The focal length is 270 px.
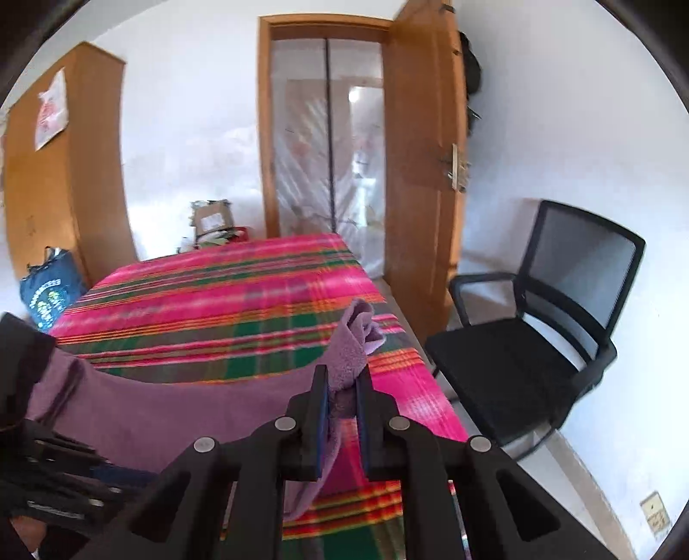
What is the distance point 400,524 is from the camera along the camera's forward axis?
0.129m

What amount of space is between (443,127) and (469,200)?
0.427 meters

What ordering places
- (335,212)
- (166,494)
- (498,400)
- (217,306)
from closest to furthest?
(166,494) < (217,306) < (498,400) < (335,212)

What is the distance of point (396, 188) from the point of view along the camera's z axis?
1.561m

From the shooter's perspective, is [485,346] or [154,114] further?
[154,114]

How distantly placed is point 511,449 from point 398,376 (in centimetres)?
89.7

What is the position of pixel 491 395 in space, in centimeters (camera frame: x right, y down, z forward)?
(38.1, 23.6, 56.5)

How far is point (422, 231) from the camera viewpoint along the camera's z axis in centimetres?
123.4

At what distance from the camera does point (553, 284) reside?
26.27 inches

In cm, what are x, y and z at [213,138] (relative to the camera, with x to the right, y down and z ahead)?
(-75.6, -96.7, 120.0)

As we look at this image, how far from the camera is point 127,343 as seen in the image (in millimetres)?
309

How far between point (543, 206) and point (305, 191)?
4.919 feet

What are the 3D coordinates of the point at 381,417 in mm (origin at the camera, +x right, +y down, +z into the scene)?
(14, 39, 84)

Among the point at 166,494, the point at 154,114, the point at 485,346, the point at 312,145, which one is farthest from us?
the point at 312,145

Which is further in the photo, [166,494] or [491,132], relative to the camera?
[491,132]

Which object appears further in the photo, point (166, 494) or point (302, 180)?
point (302, 180)

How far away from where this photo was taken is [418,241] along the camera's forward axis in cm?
131.3

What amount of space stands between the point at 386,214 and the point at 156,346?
1.837 meters

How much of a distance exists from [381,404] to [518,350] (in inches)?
32.58

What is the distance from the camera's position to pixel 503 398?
54.8 centimetres

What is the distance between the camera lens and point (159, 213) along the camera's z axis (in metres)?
1.319

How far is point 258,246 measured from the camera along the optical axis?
2.279 feet

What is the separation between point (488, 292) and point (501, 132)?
29.02 inches
